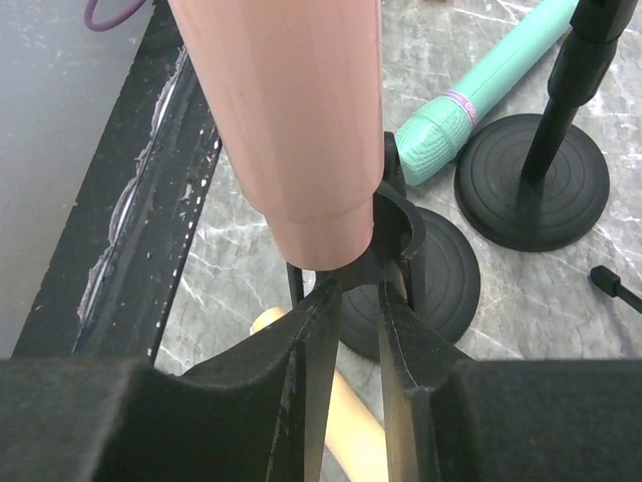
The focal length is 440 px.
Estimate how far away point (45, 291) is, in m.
0.350
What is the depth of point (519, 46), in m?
0.340
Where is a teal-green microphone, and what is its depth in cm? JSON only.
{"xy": [432, 136], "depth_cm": 30.7}
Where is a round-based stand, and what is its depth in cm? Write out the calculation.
Position in the image: (533, 216)
Opposite edges: (459, 161), (604, 207)
Size in pixels = sqrt((604 - 459)**2 + (207 - 161)**2) = 152 px
Physical size ~ 10.7 cm
Depth = focal length * physical size / size in pixels = 440 * 10.7 / 152 = 31.0 cm
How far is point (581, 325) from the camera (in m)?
0.290
